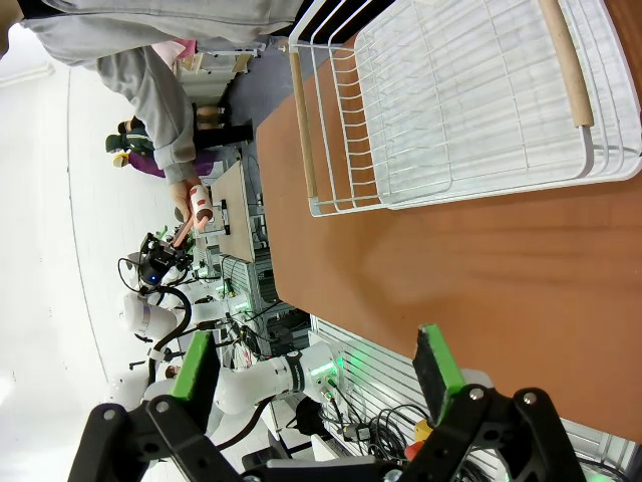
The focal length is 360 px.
the point at column 47, row 273 distance from viewpoint (cm)	274
the point at column 286, row 437 z distance from camera (cm)	254
distance from camera to the point at column 353, row 299 (cm)	76
the point at column 276, row 133 distance from viewpoint (cm)	103
the point at column 427, row 26 depth value (cm)	44
distance camera to the point at column 20, row 313 (cm)	258
